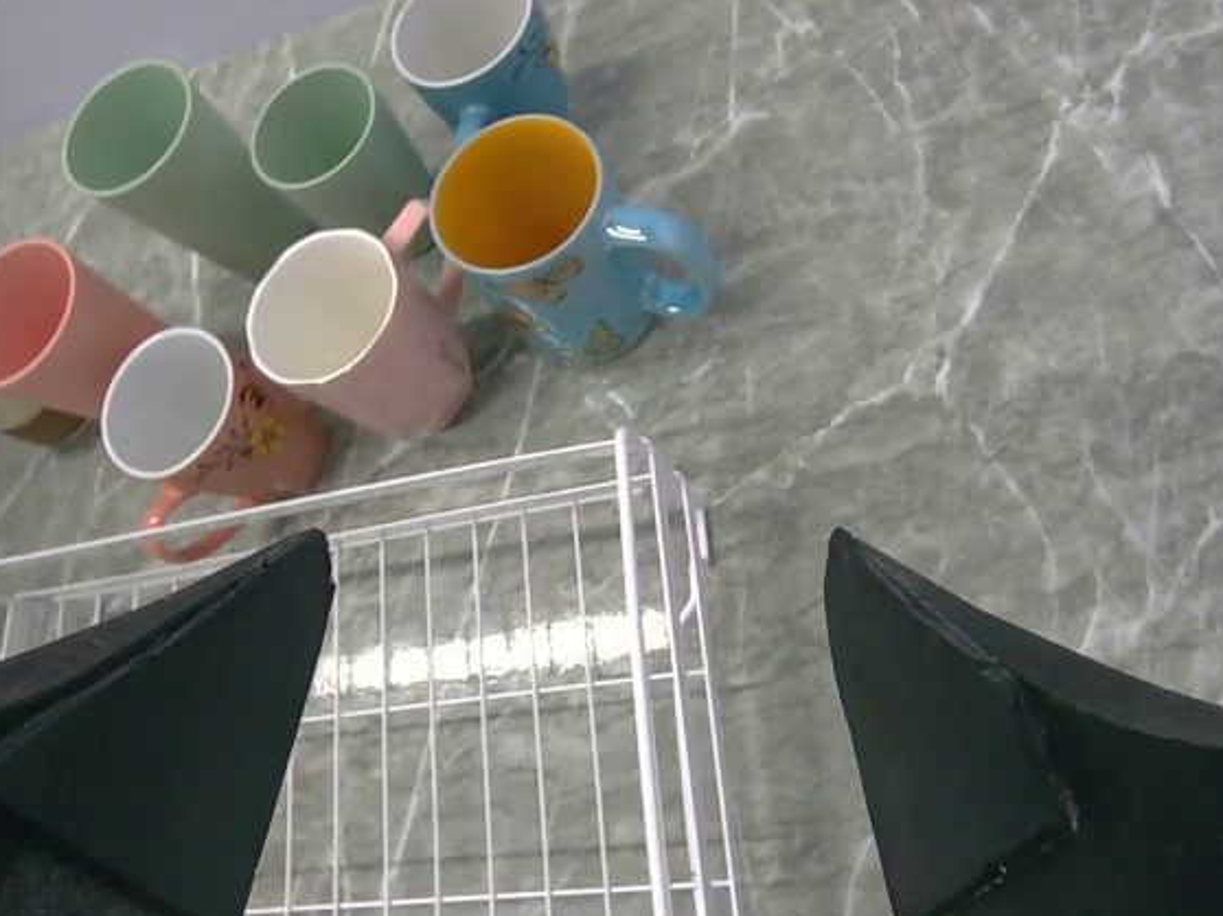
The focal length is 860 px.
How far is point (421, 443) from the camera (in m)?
0.504
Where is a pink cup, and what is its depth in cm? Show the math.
Pixel: (38, 290)
Edge pixels: (3, 390), (90, 270)
Size in the image = √((90 - 3)² + (390 - 270)²) = 148 px
Actual size ≈ 7.6 cm
Distance = focal length × actual size / size in the image = 860 × 7.6 / 148 = 44.2 cm
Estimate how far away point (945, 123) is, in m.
0.465
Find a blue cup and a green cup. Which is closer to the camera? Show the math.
Blue cup: at (573, 261), depth ≈ 38.7 cm
Green cup: at (222, 213), depth ≈ 50.3 cm
Depths: 38.7 < 50.3
Answer: blue cup
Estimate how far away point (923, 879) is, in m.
0.102
